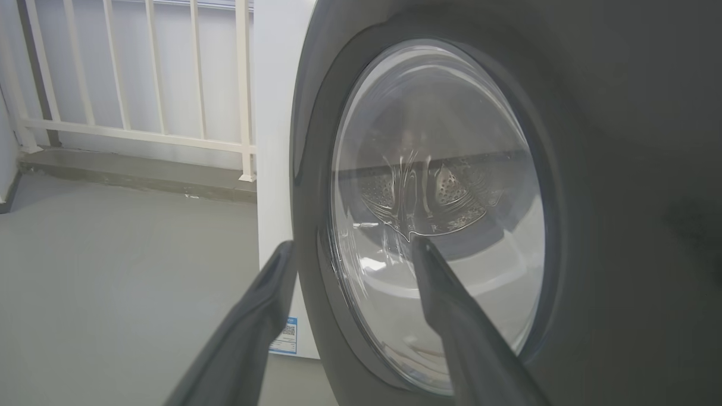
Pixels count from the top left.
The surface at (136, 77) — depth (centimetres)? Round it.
Maybe 113cm.

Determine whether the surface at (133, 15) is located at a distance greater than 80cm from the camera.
Yes

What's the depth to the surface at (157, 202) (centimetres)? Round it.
It's 116cm away.

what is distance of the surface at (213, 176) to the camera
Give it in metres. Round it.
I'd say 1.27m.

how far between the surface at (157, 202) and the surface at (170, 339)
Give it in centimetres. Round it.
Around 72cm.

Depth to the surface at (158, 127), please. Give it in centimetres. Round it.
It's 122cm away.

